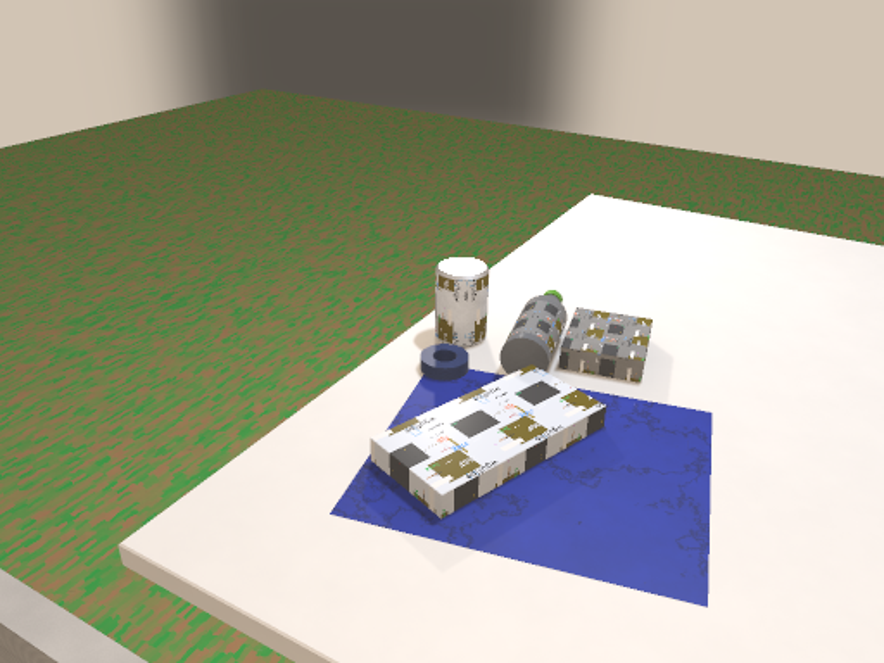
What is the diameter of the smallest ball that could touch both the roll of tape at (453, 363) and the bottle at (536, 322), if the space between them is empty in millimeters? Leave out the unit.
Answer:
43
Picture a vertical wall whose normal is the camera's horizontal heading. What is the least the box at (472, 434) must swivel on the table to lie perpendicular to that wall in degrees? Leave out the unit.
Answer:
50
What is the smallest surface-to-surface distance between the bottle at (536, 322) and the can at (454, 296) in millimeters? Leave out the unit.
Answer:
43
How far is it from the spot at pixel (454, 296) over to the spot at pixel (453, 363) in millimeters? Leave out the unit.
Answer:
97
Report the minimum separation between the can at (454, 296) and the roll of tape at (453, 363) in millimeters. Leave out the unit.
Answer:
23
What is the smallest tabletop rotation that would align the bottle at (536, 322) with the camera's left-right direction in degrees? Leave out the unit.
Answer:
72
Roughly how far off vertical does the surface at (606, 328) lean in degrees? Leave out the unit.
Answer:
90
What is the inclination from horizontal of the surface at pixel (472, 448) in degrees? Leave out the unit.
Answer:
0
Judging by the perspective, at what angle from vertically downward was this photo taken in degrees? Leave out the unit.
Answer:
62
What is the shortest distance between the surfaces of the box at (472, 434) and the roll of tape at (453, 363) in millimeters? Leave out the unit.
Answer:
69
